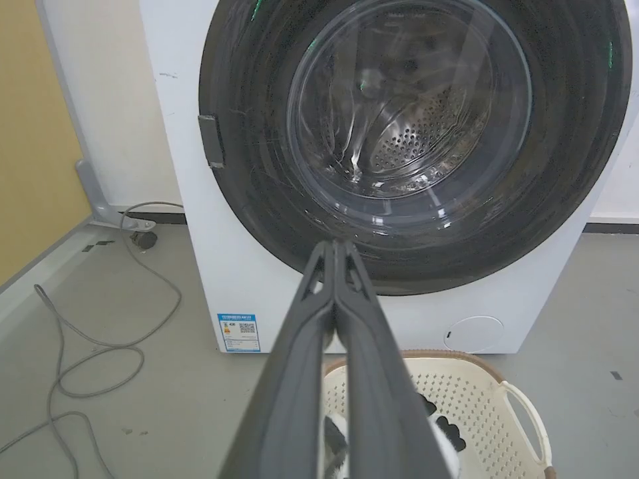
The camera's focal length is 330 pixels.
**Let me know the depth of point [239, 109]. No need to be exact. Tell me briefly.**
Along the camera's viewing axis, point [239, 109] is 0.38 metres out.

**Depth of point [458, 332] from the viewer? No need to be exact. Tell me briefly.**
Point [458, 332] lies at roughly 0.61 metres from the camera.

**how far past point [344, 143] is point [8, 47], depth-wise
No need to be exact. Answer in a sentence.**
The additional distance from the camera to point [8, 47], beyond point [344, 143], is 0.26 metres.

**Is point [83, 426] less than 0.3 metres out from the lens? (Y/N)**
N.

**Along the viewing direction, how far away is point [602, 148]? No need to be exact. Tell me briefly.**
The depth at point [602, 148] is 0.36 metres.

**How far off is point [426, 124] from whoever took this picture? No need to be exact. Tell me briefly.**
The distance between the lens and point [426, 124] is 0.44 metres.

